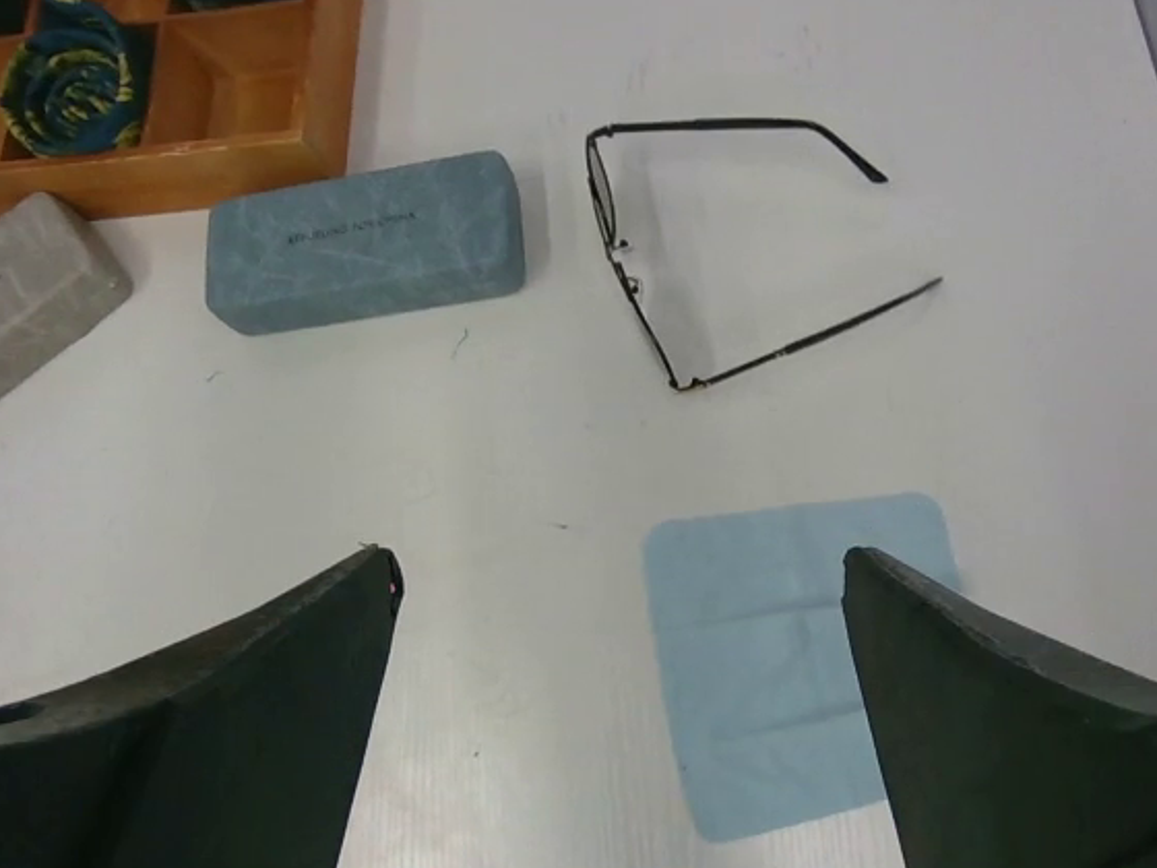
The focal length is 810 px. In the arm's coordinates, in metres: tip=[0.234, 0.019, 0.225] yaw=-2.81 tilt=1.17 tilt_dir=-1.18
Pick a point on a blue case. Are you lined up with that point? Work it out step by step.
Blue case: at (424, 236)
Going straight down, the gripper lands at: (690, 645)
Offset right in the picture ≈ -0.124 m
Offset up in the picture ≈ 0.194 m
Picture right, in the arm's axes = (cos(yaw), sin(yaw)) = (cos(-2.81), sin(-2.81)) = (-0.946, -0.326)
Picture up, in the arm's axes = (-sin(yaw), cos(yaw)) = (0.326, -0.946)
Move = offset right × picture right + offset up × picture up = -0.124 × (-0.946, -0.326) + 0.194 × (0.326, -0.946) = (0.181, -0.143) m
Target = tip + move = (0.234, 0.019) + (0.181, -0.143) = (0.415, -0.124) m
Distance to move = √(0.181² + (-0.143)²) = 0.231 m
Lined up (within 0.02 m)? 0.231 ≥ 0.02, so no
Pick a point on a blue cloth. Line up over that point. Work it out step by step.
Blue cloth: at (744, 587)
Going straight down, the gripper lands at: (690, 645)
Offset right in the picture ≈ 0.025 m
Offset up in the picture ≈ 0.025 m
Picture right, in the arm's axes = (cos(yaw), sin(yaw)) = (cos(-2.81), sin(-2.81)) = (-0.946, -0.326)
Picture up, in the arm's axes = (-sin(yaw), cos(yaw)) = (0.326, -0.946)
Move = offset right × picture right + offset up × picture up = 0.025 × (-0.946, -0.326) + 0.025 × (0.326, -0.946) = (-0.015, -0.032) m
Target = tip + move = (0.234, 0.019) + (-0.015, -0.032) = (0.219, -0.013) m
Distance to move = √((-0.015)² + (-0.032)²) = 0.035 m
Already lined up (within 0.02 m)? 0.035 ≥ 0.02, so no
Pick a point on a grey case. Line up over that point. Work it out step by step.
Grey case: at (46, 282)
Going straight down, the gripper lands at: (690, 645)
Offset right in the picture ≈ -0.328 m
Offset up in the picture ≈ 0.184 m
Picture right, in the arm's axes = (cos(yaw), sin(yaw)) = (cos(-2.81), sin(-2.81)) = (-0.946, -0.326)
Picture up, in the arm's axes = (-sin(yaw), cos(yaw)) = (0.326, -0.946)
Move = offset right × picture right + offset up × picture up = -0.328 × (-0.946, -0.326) + 0.184 × (0.326, -0.946) = (0.370, -0.067) m
Target = tip + move = (0.234, 0.019) + (0.370, -0.067) = (0.604, -0.048) m
Distance to move = √(0.370² + (-0.067)²) = 0.376 m
Already lined up (within 0.02 m)? 0.376 ≥ 0.02, so no
